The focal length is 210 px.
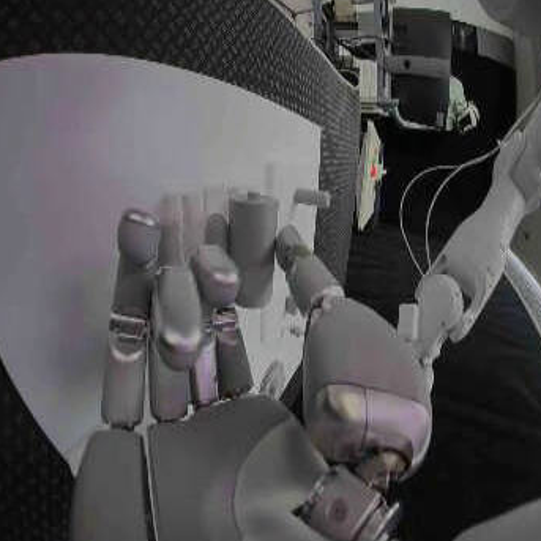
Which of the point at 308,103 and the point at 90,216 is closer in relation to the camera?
the point at 90,216

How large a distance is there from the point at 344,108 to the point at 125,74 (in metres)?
0.475

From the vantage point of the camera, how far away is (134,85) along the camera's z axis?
84 millimetres

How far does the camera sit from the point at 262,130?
7.31 inches

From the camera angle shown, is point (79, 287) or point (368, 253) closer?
point (79, 287)

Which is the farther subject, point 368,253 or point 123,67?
point 368,253

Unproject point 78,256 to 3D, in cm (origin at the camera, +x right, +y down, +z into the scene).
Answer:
(-9.7, -0.6, 7.9)

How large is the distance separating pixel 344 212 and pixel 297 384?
14.98 inches

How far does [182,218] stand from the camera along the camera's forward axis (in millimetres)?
127

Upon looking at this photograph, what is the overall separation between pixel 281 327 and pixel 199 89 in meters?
0.258

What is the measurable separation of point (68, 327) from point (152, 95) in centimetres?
11.4

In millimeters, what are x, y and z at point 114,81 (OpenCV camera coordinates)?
(-79, -80, 73)

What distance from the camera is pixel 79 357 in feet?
0.276

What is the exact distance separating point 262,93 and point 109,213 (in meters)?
0.168

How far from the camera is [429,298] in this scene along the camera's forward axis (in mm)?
295

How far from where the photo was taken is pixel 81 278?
8.2 centimetres

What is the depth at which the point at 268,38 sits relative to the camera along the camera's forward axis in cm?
16.9

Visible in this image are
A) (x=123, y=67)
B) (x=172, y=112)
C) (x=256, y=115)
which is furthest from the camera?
(x=256, y=115)

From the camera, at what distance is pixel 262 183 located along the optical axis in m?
0.201

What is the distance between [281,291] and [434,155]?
2355 mm

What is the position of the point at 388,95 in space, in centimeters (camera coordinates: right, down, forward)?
(64.2, -74.1, 88.7)

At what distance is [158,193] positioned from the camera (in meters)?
0.113

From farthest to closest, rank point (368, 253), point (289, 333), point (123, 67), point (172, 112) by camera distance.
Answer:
point (368, 253), point (289, 333), point (172, 112), point (123, 67)
